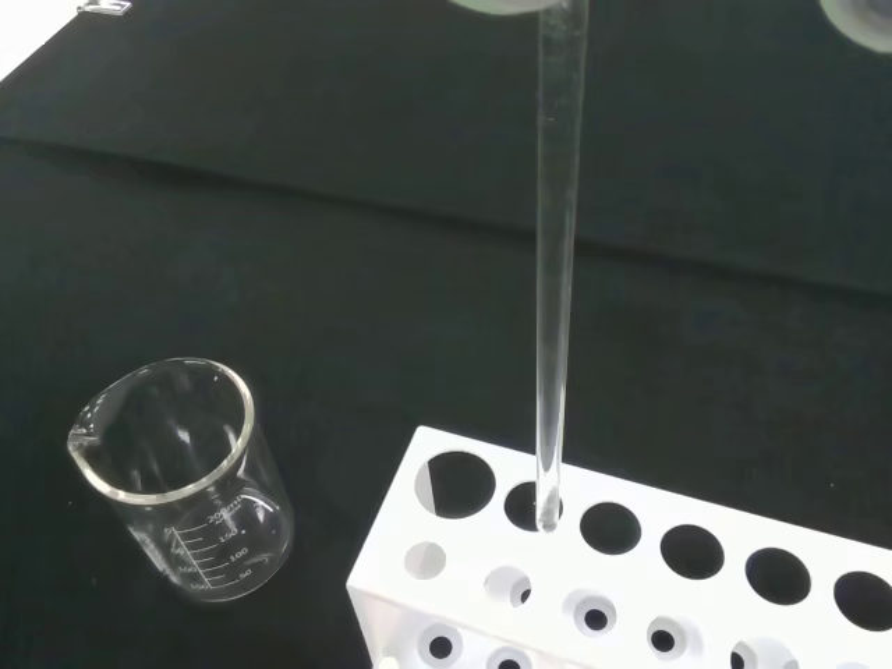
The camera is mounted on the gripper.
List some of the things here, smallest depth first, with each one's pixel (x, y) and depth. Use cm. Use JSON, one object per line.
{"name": "white test tube rack", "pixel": [630, 574], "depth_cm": 29.9}
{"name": "clear glass beaker", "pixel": [177, 448], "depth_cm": 38.7}

